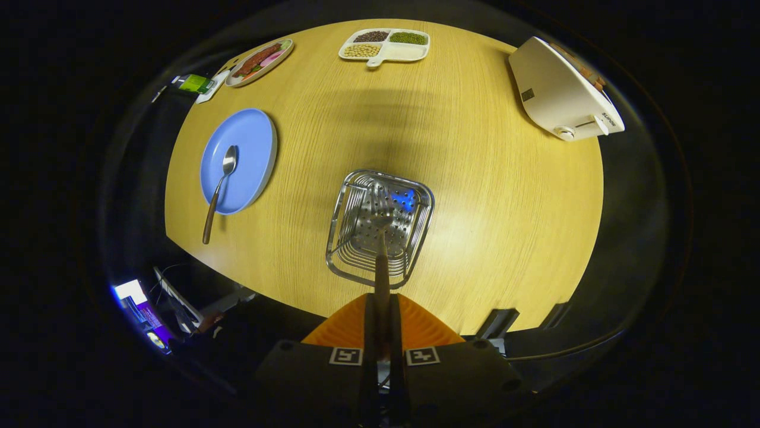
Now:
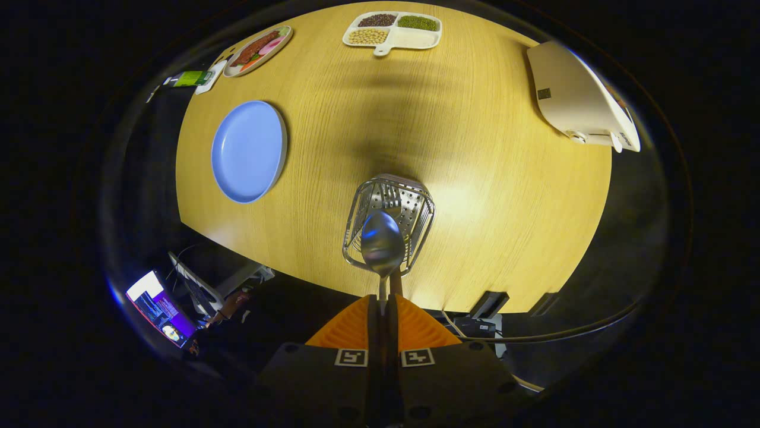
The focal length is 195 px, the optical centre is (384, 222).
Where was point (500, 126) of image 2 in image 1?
[491, 130]
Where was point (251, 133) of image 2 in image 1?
[242, 142]
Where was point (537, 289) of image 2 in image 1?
[546, 300]
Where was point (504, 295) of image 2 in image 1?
[513, 311]
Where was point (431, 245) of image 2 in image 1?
[429, 260]
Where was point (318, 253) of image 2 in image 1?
[302, 273]
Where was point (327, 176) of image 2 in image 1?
[314, 186]
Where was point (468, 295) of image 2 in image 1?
[473, 316]
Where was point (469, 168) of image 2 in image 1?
[463, 173]
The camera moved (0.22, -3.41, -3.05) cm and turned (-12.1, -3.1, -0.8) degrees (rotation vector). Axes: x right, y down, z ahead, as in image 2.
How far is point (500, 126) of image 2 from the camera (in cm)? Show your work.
Same point in image 1: (491, 130)
Lens distortion: too large to triangulate
Depth by eye ≈ 20.3 cm
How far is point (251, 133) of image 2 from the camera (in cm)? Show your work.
Same point in image 1: (242, 142)
Lens distortion: too large to triangulate
Depth by eye ≈ 25.8 cm
